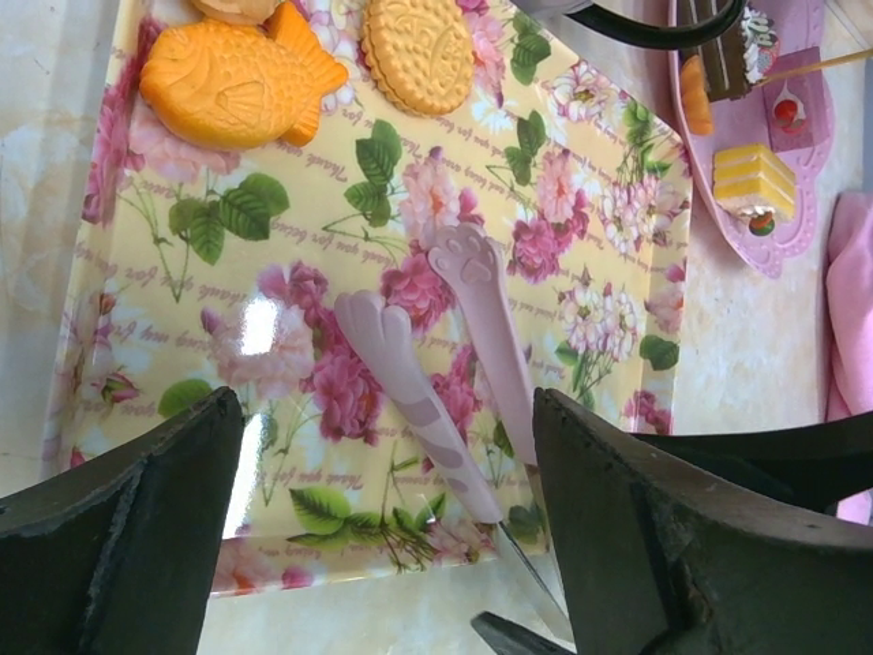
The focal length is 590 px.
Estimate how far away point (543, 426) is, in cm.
14.0
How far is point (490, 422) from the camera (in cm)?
24.2
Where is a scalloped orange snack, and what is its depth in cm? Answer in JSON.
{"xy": [238, 82], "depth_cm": 15.2}
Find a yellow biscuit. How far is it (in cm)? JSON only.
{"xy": [418, 41], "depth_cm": 20.0}
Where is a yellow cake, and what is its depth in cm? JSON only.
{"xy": [756, 183], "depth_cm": 35.2}
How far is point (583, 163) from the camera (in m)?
0.282
